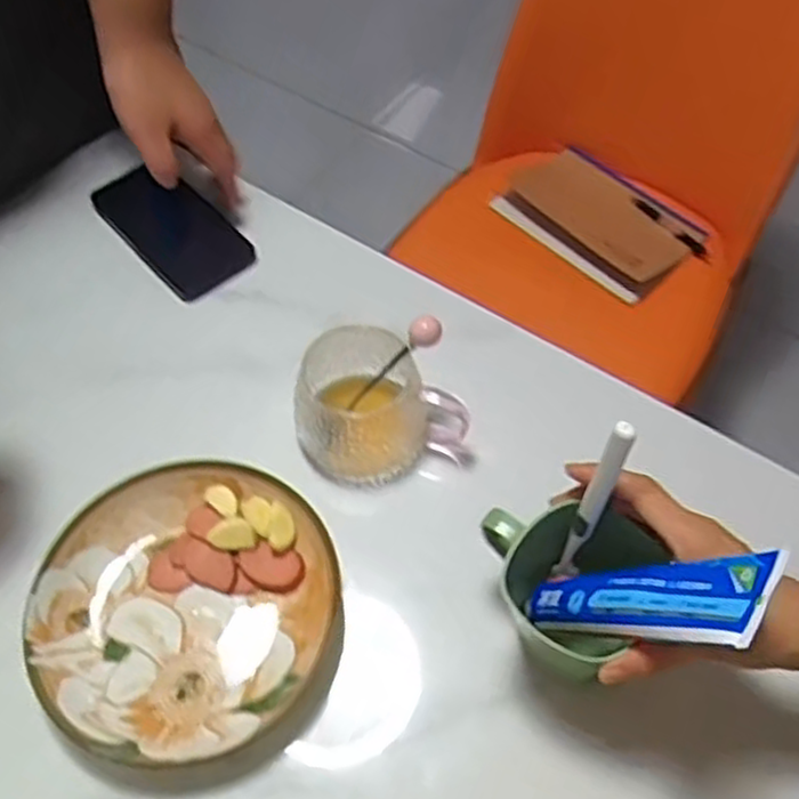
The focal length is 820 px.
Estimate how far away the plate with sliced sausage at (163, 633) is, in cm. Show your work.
Edges: (23, 613), (343, 613)
Actual size across the view ≈ 21.4 cm
Size in the image = 343 - 23 = 320 px
Depth = focal length · actual size / size in the image = 820 · 21.4 / 320 = 54.8 cm
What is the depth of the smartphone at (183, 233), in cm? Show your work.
Edges: (121, 176), (226, 281)
Actual size across the view ≈ 13.6 cm
Size in the image = √((226 - 121)² + (281 - 176)²) = 148 px
Depth = focal length · actual size / size in the image = 820 · 13.6 / 148 = 75.4 cm
